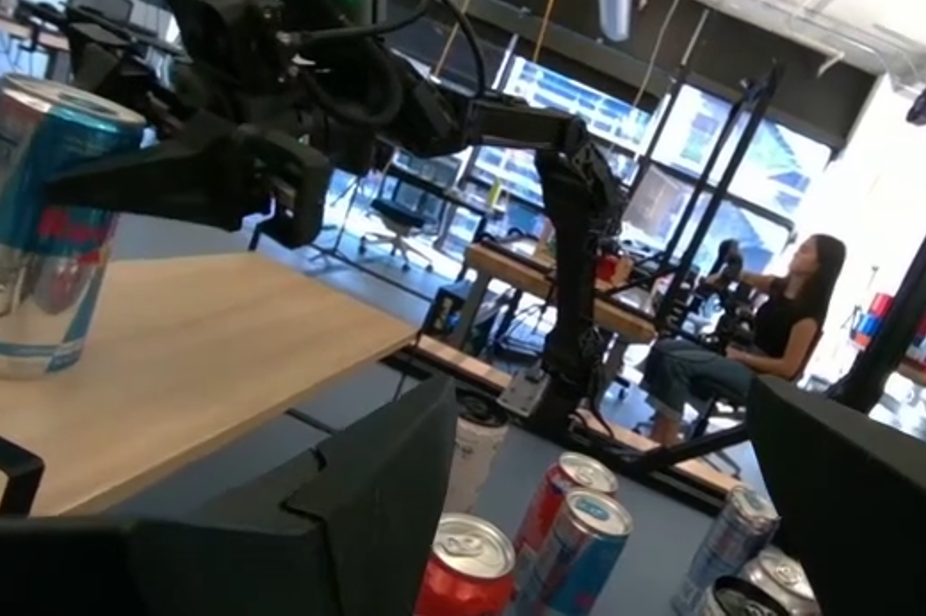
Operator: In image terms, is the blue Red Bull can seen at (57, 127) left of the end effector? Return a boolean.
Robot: true
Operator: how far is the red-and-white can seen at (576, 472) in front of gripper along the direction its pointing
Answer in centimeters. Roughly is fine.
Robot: About 31 cm, forward only.
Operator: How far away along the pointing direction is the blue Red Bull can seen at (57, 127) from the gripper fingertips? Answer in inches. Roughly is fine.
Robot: It's 6 in.
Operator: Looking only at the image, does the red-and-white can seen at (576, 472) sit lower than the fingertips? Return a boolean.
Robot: True.
